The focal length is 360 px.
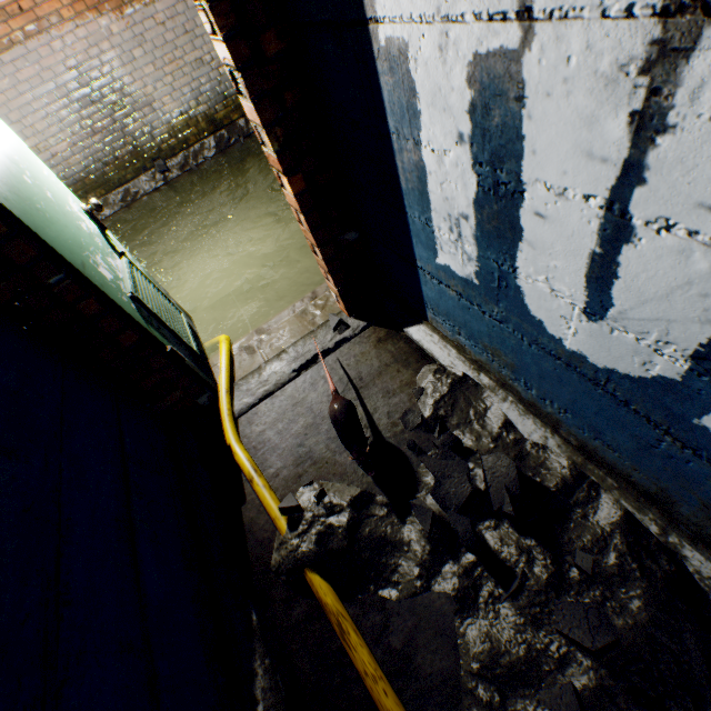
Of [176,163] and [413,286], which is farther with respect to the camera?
[176,163]

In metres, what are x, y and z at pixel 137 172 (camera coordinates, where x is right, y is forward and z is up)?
(-3.31, 5.39, 2.77)

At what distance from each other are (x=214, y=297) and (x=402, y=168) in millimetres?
3288

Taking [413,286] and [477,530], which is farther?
[413,286]

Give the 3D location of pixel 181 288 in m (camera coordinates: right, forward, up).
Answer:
(-2.19, 4.48, 0.85)

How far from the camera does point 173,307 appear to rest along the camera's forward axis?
109 inches

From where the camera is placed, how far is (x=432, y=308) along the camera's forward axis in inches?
78.9

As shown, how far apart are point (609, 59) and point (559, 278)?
1.77 ft

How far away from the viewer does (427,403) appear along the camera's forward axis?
2.00 metres

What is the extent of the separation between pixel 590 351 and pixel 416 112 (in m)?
0.96

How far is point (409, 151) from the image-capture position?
1.32m

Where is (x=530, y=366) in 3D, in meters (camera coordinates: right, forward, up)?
(0.74, 1.50, -0.04)

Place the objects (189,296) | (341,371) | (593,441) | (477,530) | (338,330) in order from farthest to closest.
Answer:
(189,296)
(338,330)
(341,371)
(477,530)
(593,441)

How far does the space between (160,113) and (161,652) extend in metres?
6.34

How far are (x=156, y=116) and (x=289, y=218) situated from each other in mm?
2588

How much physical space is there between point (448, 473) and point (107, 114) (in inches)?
247

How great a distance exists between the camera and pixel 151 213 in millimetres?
5391

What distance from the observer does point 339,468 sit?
6.48ft

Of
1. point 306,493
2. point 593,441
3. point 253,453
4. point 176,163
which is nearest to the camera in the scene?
point 593,441

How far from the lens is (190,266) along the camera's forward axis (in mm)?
4758

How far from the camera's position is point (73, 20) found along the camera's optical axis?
13.8ft

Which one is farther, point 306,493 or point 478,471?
point 306,493

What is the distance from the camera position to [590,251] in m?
0.92
